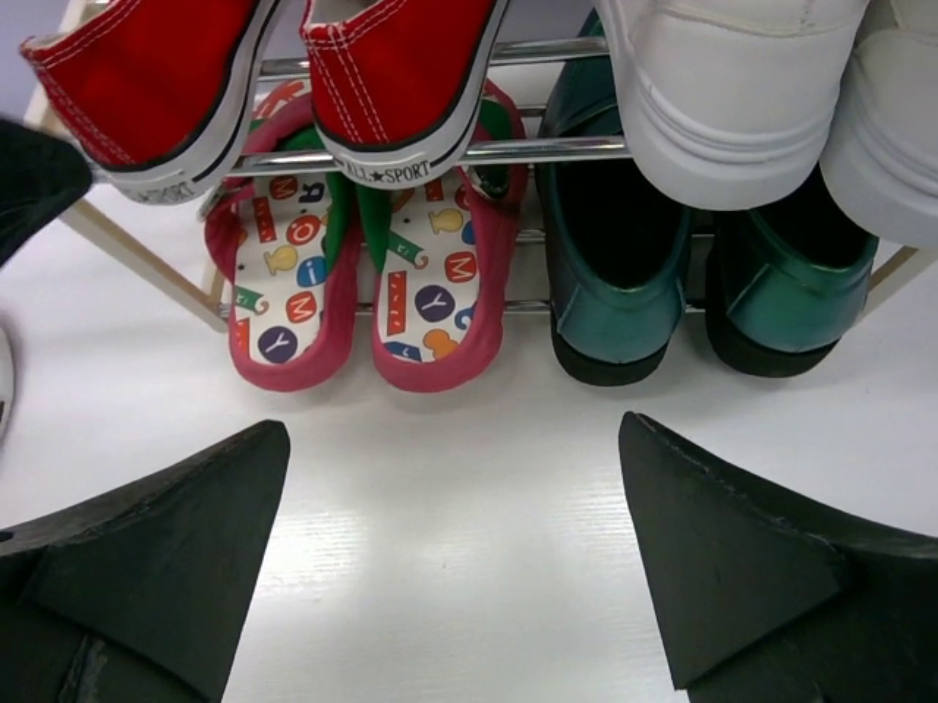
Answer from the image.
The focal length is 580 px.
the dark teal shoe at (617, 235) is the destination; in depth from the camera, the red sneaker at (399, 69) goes farther
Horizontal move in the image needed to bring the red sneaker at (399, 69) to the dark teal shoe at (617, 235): right.
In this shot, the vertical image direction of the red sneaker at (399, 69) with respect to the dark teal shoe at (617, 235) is up.
